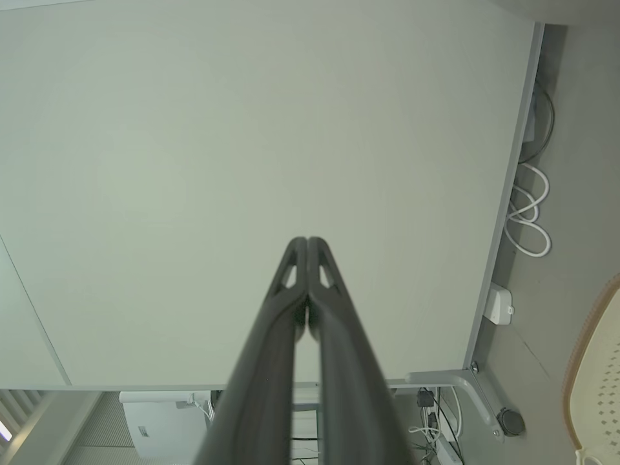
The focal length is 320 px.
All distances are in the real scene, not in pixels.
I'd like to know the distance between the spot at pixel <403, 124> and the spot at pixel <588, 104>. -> Around 32.2 centimeters.
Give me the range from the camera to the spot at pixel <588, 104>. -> Around 53.5 centimeters.
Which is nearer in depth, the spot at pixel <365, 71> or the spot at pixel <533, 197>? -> The spot at pixel <365, 71>.
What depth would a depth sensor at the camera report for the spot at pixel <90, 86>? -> Around 56.9 centimeters.
